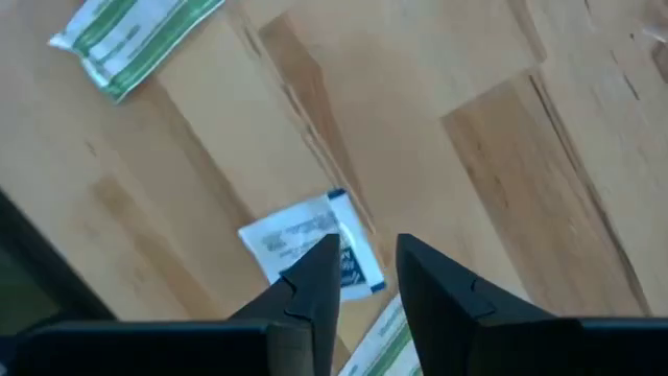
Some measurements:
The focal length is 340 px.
> Say the depth of point (19, 250).
Options: 32.1 centimetres | 62.4 centimetres | 16.5 centimetres | 8.5 centimetres
16.5 centimetres
> distance camera point (467, 98)
Options: 1.8 centimetres | 6.9 centimetres | 13.4 centimetres | 3.5 centimetres
13.4 centimetres
> For this image, is point (136, 85) less than 8 centimetres away from the camera?
Options: Yes | No
No
> what is distance of point (148, 193) to the camera
Options: 22.6 centimetres | 15.6 centimetres
15.6 centimetres
